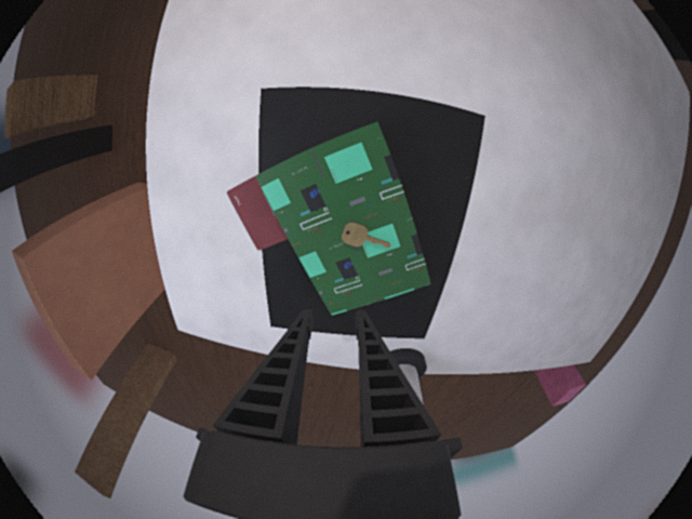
Q: How far is the card at (256, 214) from me, looking through this camera?
(a) 45cm
(b) 28cm
A: b
Q: Work out how much farther the surface at (109, 308) lies from the camera than the book at (337, 200) does.
(a) 42cm
(b) 59cm
(c) 30cm
A: b
Q: Quick one: depth of the surface at (324, 14)?
(a) 24cm
(b) 17cm
(c) 8cm
(d) 12cm
A: b
Q: Which is further off, the key at (359, 236) or the surface at (120, 180)?
(a) the surface at (120, 180)
(b) the key at (359, 236)
A: a
Q: Calculate the distance from the key at (359, 236) to the book at (337, 200).
(a) 1cm
(b) 4cm
(c) 2cm
A: b
Q: Checking: how far is the card at (256, 214) from the surface at (120, 180)?
(a) 164cm
(b) 357cm
(c) 75cm
(d) 779cm
A: a
Q: The surface at (316, 44) or the surface at (540, 150), which one's closer?
(a) the surface at (540, 150)
(b) the surface at (316, 44)
A: b
Q: Estimate depth: the surface at (476, 281).
(a) 17cm
(b) 32cm
A: b
